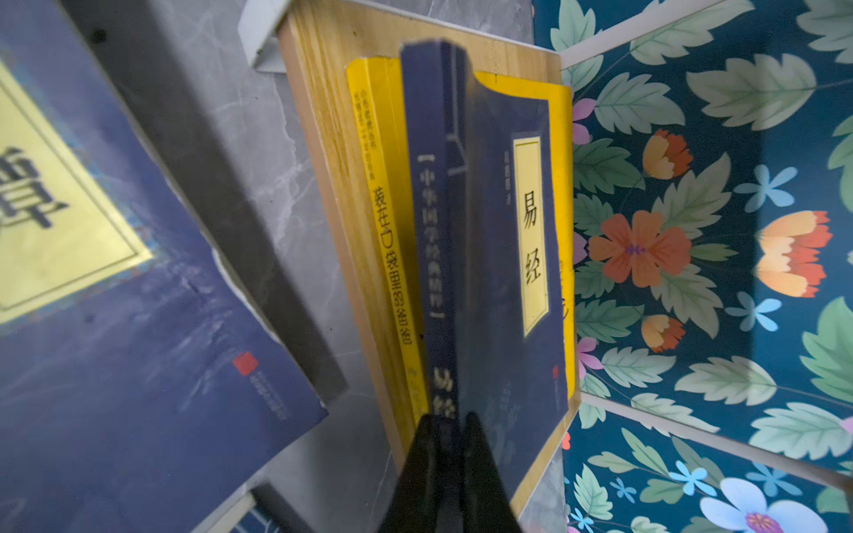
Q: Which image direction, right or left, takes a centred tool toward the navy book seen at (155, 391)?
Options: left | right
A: left
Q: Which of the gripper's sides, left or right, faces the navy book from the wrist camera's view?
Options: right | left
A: left
